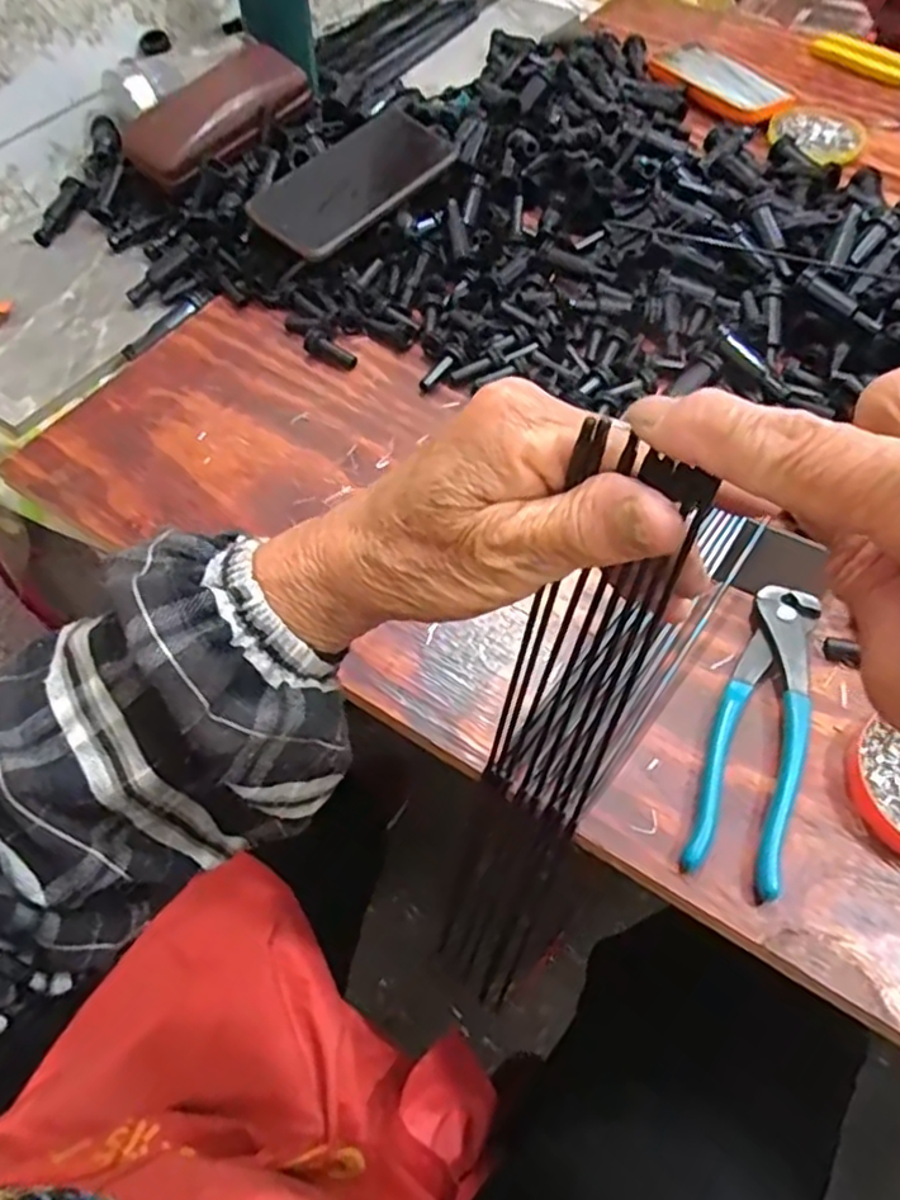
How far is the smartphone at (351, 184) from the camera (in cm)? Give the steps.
Edges: (273, 238), (429, 127)
Actual size across the view ≈ 15.0 cm
Size in pixels = sqrt((429 - 273)^2 + (238 - 127)^2) = 191 px
Focal length ≈ 770 px
Depth = focal length * actual size / size in pixels = 770 * 15.0 / 191 = 60.5 cm
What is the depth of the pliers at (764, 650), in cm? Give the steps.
Edges: (820, 605), (753, 892)
Actual size across the view ≈ 14.8 cm
Size in pixels = sqrt((820 - 753)^2 + (892 - 605)^2) = 295 px
Depth = focal length * actual size / size in pixels = 770 * 14.8 / 295 = 38.6 cm
